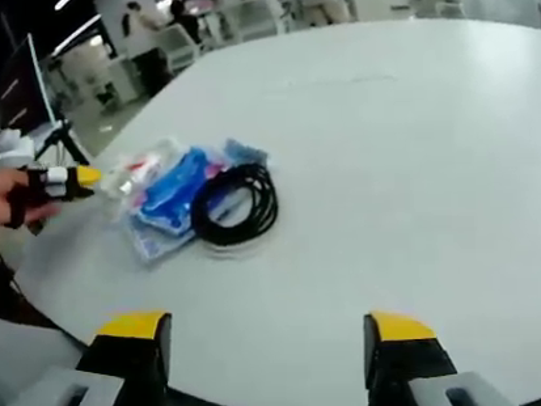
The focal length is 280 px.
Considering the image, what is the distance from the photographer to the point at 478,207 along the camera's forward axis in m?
0.24

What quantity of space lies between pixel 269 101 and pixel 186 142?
188 millimetres

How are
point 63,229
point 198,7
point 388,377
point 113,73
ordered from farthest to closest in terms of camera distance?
1. point 113,73
2. point 198,7
3. point 63,229
4. point 388,377

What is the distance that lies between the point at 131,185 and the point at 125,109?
3851mm

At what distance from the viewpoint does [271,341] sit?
220 millimetres

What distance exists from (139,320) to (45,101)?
634 millimetres

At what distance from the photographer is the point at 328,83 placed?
535mm

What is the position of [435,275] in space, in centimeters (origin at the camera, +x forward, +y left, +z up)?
(21.3, -14.9, -6.8)

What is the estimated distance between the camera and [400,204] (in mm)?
279

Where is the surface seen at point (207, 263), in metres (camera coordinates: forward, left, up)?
(0.300, 0.070, -0.069)

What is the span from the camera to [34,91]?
0.43 metres

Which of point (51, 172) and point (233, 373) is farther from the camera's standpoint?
point (51, 172)

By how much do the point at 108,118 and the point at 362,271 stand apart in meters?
4.27

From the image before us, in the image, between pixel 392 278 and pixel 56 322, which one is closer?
pixel 392 278

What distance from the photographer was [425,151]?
1.054 feet

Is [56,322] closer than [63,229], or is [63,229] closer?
[56,322]

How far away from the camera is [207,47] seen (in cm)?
280.1

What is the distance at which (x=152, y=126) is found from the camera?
2.136 ft

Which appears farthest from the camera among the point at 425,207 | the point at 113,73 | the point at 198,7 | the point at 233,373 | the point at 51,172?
the point at 113,73

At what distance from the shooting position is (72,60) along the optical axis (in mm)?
3659

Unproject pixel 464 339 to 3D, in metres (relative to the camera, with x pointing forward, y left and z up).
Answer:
(0.164, -0.158, -0.114)

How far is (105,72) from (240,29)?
2.39 metres

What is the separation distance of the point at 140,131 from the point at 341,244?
60.9 centimetres
